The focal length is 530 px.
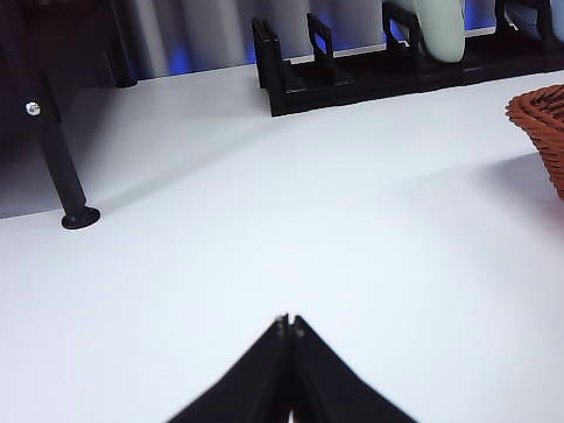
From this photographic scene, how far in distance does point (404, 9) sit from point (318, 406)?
0.562 meters

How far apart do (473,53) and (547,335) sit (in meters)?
0.436

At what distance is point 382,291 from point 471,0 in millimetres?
621

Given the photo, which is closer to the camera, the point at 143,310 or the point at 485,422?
the point at 485,422

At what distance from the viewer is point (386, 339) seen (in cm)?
27.4

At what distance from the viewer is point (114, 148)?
53.7 centimetres

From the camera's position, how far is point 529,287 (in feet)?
0.973

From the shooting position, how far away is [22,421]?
257 mm

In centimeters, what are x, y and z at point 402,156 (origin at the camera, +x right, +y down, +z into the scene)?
(10.3, -4.7, 45.3)

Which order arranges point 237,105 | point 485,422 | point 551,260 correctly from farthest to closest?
point 237,105 > point 551,260 > point 485,422

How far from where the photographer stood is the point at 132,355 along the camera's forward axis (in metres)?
0.286

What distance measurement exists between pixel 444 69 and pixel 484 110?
8.4 cm

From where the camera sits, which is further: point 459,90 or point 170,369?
point 459,90

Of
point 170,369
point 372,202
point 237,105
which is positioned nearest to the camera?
point 170,369

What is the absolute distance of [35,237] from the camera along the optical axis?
406mm

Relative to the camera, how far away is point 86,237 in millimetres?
398

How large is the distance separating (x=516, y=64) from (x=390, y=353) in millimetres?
443

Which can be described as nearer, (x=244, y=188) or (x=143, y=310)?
(x=143, y=310)

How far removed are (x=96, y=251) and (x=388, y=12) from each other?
1.422ft

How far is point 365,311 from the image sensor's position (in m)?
0.295

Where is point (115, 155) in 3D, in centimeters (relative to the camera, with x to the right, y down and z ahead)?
(-16.2, -5.5, 52.2)

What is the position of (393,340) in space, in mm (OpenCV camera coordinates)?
(58, 67, 273)

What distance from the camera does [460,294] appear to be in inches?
11.74
